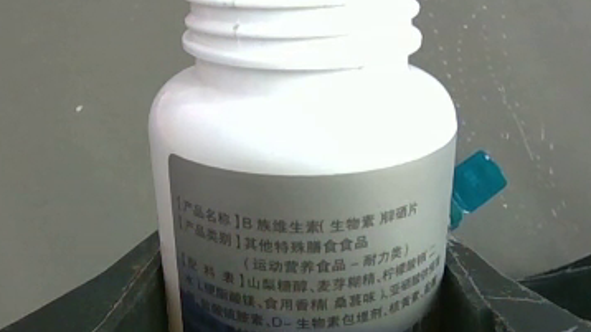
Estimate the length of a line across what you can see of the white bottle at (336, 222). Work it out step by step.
Actual size ≈ 4.6 cm
Edges: (159, 222), (446, 222)
Size in the image = 446 - 159 = 287 px
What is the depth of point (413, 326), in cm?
10.5
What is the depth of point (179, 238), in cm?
10.0
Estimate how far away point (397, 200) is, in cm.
9.3
